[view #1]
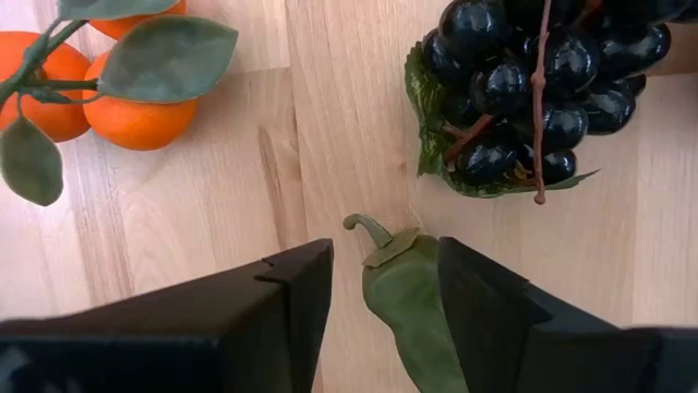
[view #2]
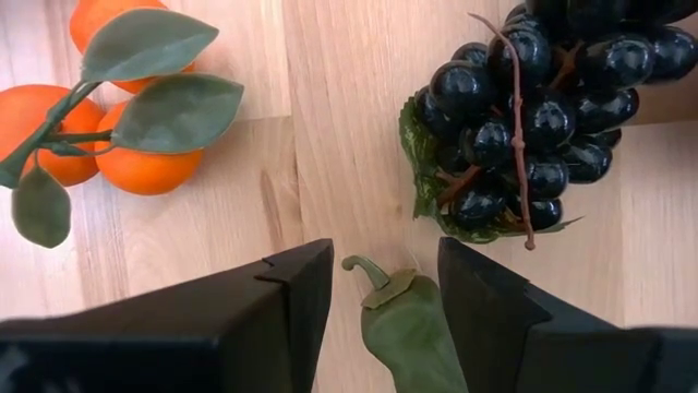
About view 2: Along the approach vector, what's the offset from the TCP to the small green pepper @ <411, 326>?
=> 1.3 cm
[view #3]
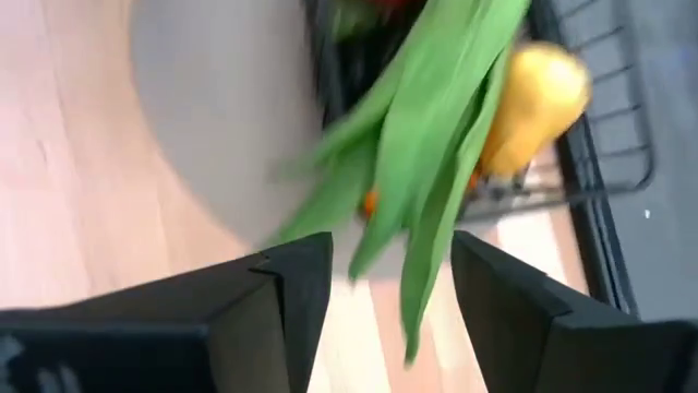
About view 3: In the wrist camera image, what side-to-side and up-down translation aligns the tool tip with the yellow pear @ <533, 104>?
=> right 12.2 cm, then up 3.0 cm
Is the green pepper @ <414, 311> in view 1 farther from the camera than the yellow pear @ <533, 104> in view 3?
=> no
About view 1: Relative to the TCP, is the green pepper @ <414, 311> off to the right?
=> yes
